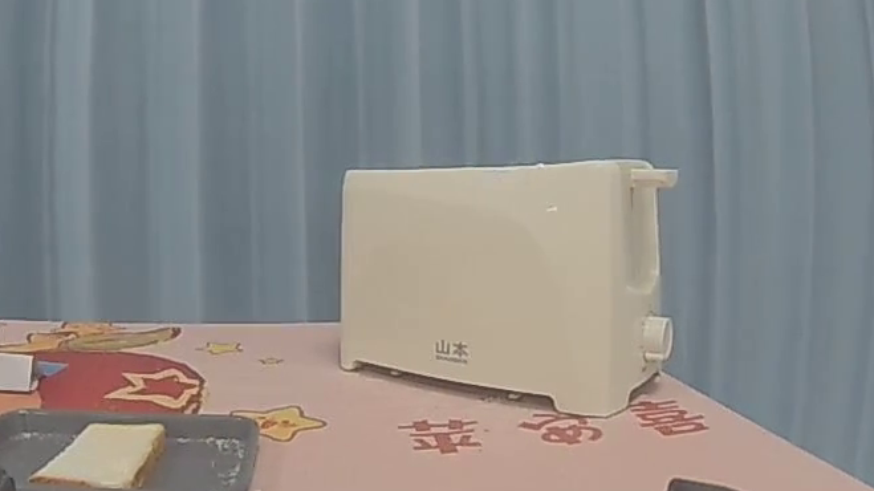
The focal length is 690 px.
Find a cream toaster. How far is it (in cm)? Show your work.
Location: (517, 279)
Opposite edges: (505, 392), (509, 167)
Apparent size = √((509 - 505)² + (392 - 167)²) = 225 px
Actual size ≈ 14.9 cm
Depth = focal length × actual size / apparent size = 690 × 14.9 / 225 = 45.7 cm
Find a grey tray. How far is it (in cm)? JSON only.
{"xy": [207, 463], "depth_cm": 34.5}
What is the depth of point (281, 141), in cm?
121.2
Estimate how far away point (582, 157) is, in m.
1.234
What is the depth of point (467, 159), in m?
1.232
